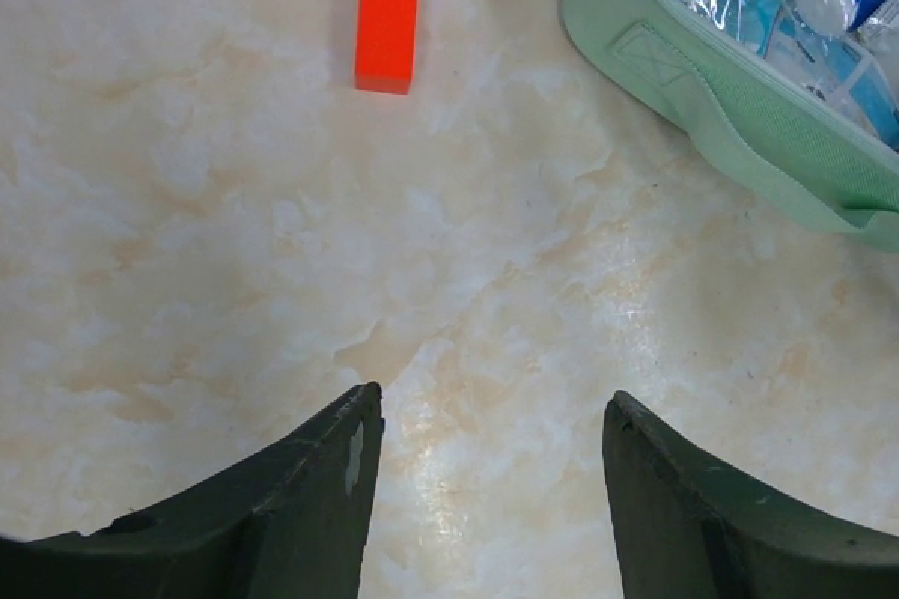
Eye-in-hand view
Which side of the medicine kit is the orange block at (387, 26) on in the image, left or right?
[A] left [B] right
[A]
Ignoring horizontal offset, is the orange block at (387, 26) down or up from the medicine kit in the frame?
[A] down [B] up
[B]
